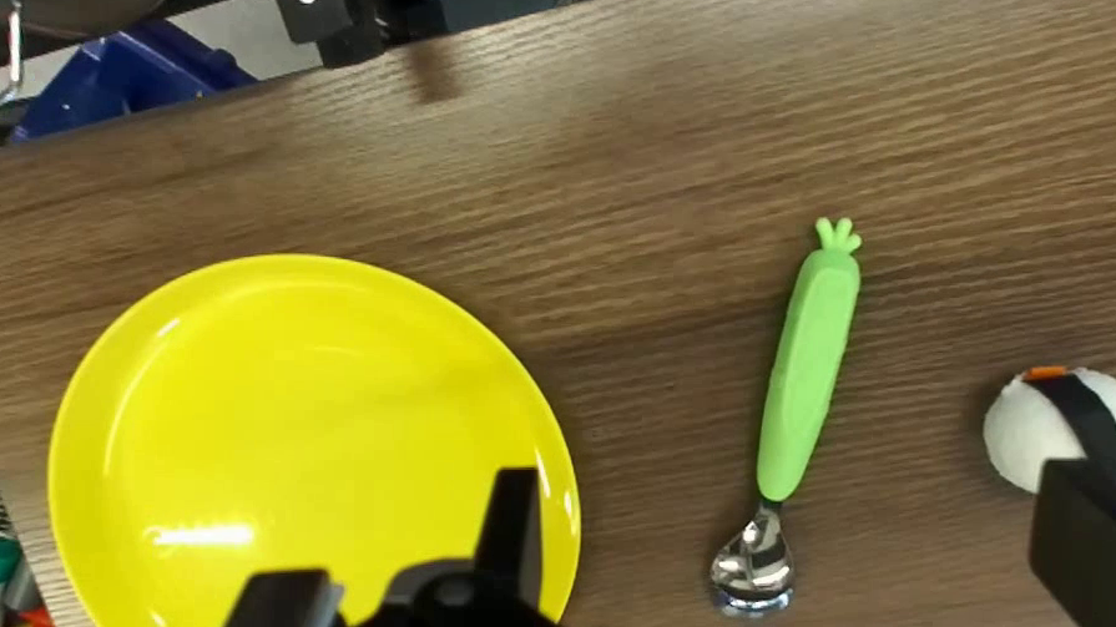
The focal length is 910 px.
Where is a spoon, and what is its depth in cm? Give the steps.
Location: (808, 373)
Endpoints: (744, 613), (831, 220)
Size in the image = √((831 - 744)² + (613 - 220)²) = 403 px
Actual size ≈ 14.5 cm
Depth = focal length · actual size / size in the image = 910 · 14.5 / 403 = 32.7 cm
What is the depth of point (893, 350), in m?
0.32
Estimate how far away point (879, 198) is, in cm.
30.2
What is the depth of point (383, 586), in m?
0.35
